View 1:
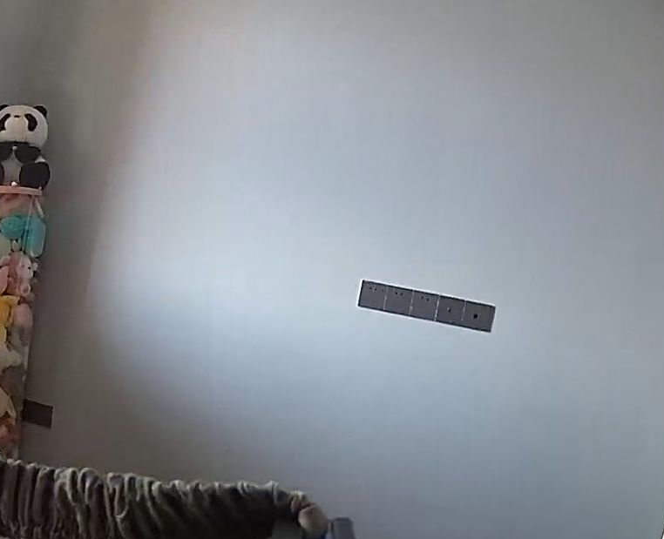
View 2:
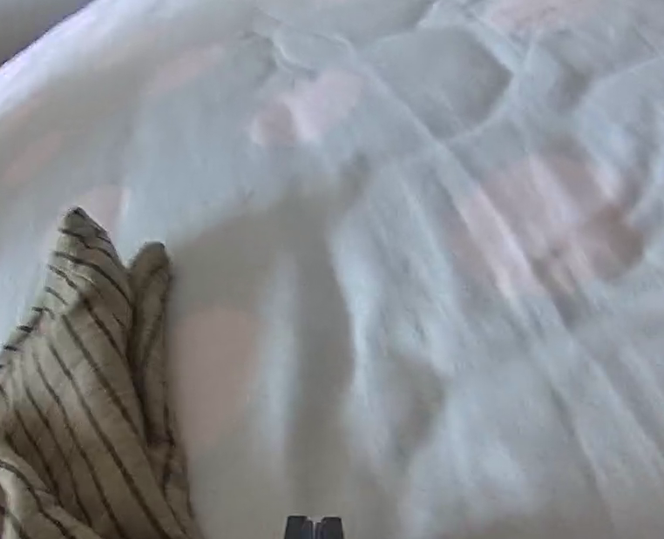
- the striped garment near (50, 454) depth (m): 0.23
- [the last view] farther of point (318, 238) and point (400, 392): point (318, 238)
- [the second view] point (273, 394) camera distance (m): 0.22
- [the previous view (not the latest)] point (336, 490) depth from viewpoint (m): 2.04
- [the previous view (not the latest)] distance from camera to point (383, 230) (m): 2.10
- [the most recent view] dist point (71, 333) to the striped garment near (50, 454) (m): 0.05
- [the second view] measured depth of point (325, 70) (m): 0.39
